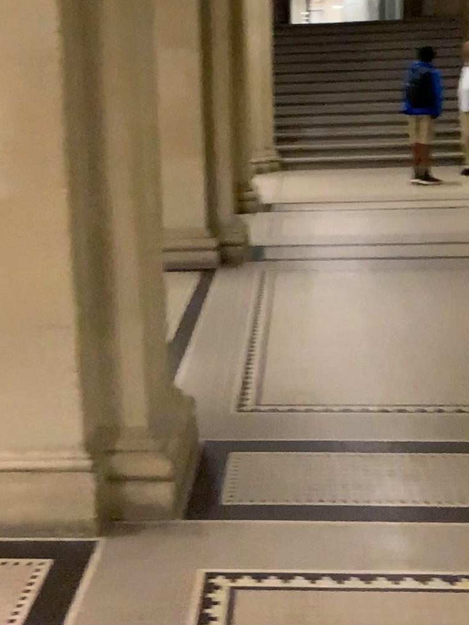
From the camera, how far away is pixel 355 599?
2909mm

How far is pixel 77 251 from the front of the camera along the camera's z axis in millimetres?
3241

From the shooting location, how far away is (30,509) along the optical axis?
336 centimetres

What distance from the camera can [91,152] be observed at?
3.22 m

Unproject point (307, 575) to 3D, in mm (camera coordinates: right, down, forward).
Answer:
(216, 774, 3050)

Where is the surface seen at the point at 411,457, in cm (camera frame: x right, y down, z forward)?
(67, 55, 388)

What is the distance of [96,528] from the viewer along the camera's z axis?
337 cm

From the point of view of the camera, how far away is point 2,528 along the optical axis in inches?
132

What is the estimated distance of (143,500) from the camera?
3428 mm

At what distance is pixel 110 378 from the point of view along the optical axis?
3.46 metres

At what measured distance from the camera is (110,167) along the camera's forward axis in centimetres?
326

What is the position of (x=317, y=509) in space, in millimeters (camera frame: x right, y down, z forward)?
(280, 666, 3479)
